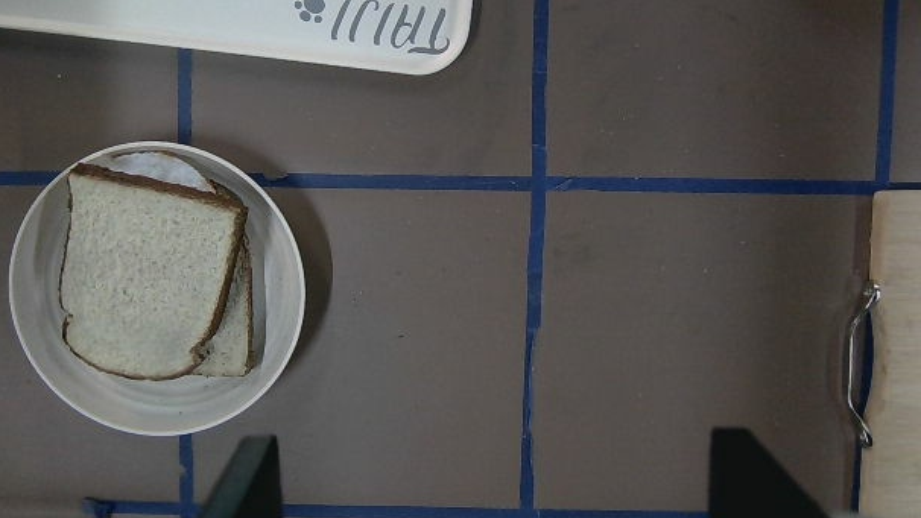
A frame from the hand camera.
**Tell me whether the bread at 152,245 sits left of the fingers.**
Yep.

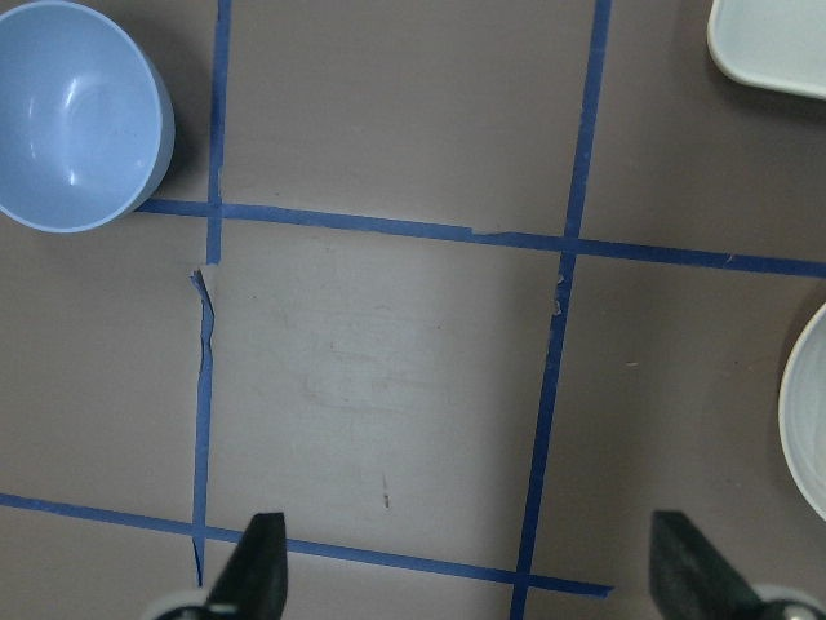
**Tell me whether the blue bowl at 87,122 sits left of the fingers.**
Yep.

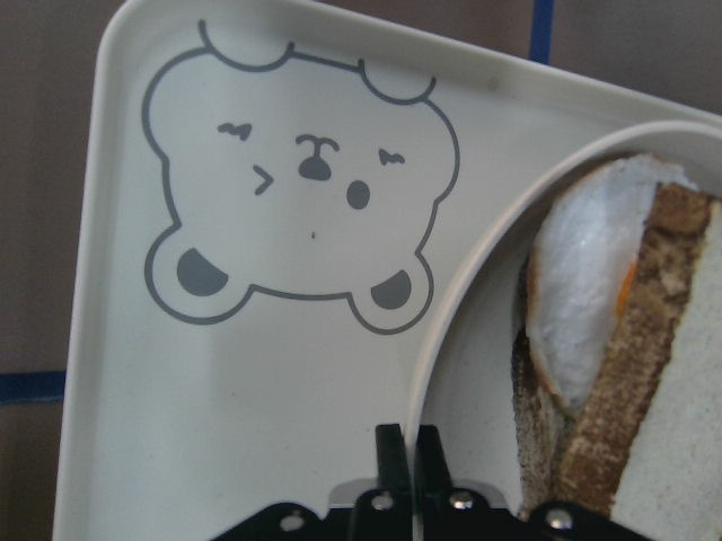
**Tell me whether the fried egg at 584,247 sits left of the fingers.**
Nope.

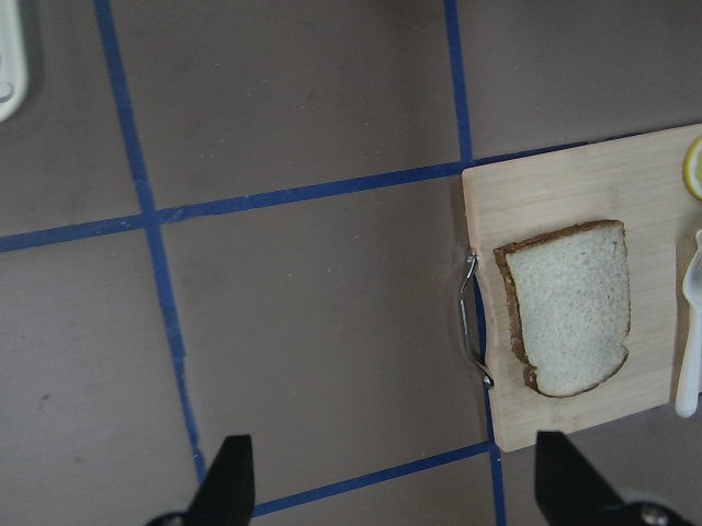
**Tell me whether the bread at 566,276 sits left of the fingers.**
Nope.

